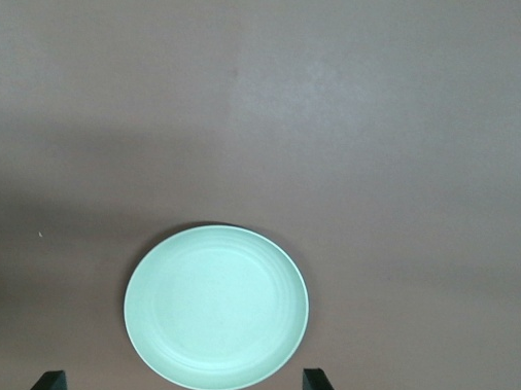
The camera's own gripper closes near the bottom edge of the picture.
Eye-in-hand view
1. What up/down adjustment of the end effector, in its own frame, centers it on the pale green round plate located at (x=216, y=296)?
6.0 centimetres down
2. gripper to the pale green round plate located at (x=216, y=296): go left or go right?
Right
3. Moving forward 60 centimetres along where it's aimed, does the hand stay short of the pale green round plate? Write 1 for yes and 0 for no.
0
